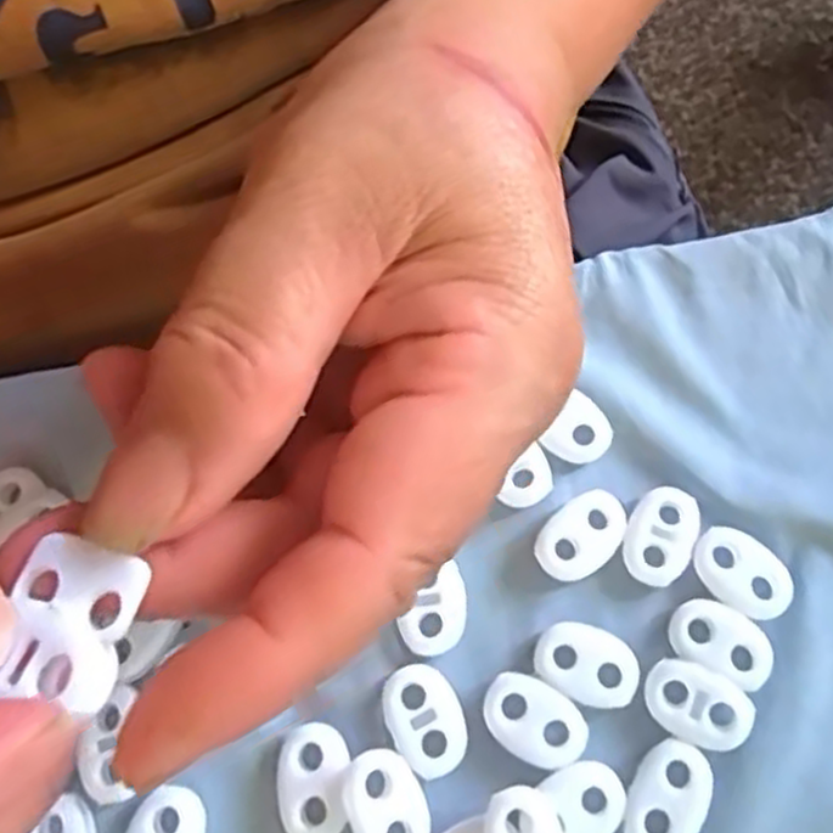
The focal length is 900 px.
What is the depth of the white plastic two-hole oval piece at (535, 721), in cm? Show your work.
Opposite edges: (487, 691), (581, 754)
Physical size: about 2.4 cm
Size in the image = sqrt((581 - 487)^2 + (754 - 691)^2) = 113 px
Depth = focal length * physical size / size in the image = 900 * 2.4 / 113 = 19.1 cm
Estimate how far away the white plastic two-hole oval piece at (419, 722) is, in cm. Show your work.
Opposite edges: (402, 668), (448, 774)
Physical size: about 2.4 cm
Size in the image = sqrt((448 - 402)^2 + (774 - 668)^2) = 116 px
Depth = focal length * physical size / size in the image = 900 * 2.4 / 116 = 18.6 cm
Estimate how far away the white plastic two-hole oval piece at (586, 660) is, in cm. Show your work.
Opposite edges: (533, 666), (639, 666)
Physical size: about 2.3 cm
Size in the image = 639 - 533 = 106 px
Depth = focal length * physical size / size in the image = 900 * 2.3 / 106 = 19.5 cm
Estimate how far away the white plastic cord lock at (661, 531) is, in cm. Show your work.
Opposite edges: (660, 487), (660, 588)
Physical size: about 2.3 cm
Size in the image = 588 - 487 = 101 px
Depth = focal length * physical size / size in the image = 900 * 2.3 / 101 = 20.5 cm
